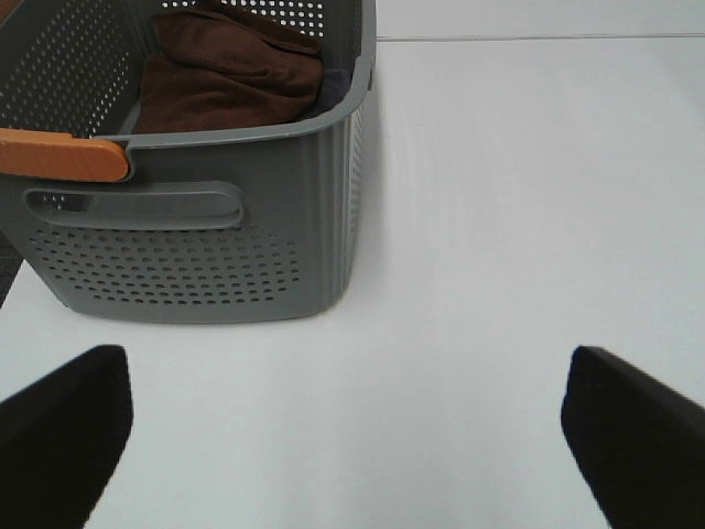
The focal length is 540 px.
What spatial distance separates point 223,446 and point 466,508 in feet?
0.506

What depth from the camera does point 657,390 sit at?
0.098 meters

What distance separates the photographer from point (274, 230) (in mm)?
316

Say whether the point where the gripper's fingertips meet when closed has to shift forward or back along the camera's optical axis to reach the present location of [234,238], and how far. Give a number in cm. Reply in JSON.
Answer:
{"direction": "forward", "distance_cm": 19.9}

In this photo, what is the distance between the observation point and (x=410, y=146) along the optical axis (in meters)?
0.532

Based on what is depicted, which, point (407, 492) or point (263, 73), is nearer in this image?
point (407, 492)

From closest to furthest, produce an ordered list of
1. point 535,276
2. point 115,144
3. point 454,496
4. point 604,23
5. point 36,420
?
1. point 36,420
2. point 115,144
3. point 454,496
4. point 535,276
5. point 604,23

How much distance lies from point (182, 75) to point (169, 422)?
12.78 inches

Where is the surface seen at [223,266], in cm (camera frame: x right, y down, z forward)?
(-8.0, 1.6, 34.2)

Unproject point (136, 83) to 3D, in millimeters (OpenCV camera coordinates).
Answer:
(-219, -161, 560)

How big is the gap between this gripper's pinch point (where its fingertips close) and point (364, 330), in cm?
28.3

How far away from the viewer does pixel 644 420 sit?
0.094m

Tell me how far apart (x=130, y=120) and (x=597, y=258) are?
17.69 inches

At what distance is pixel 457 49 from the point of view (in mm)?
640

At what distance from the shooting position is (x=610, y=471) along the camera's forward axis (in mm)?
105

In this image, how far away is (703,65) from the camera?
604mm

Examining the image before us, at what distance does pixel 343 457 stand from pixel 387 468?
2.8 cm

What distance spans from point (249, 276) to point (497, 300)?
7.44 inches

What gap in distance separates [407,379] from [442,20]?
1.594 feet

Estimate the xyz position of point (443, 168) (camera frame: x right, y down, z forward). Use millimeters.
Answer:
(87, -68, 510)

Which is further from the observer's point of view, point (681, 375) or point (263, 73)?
point (263, 73)

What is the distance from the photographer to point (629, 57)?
61.7 centimetres

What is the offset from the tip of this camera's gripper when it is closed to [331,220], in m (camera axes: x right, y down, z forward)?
(-0.012, -0.043, 0.202)

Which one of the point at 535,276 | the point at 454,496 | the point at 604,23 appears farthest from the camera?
the point at 604,23

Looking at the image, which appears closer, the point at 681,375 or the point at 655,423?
the point at 655,423

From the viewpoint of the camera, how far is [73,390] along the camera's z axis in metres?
0.096

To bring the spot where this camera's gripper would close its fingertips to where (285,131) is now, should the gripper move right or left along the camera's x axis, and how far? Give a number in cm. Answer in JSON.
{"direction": "left", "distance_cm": 3.0}
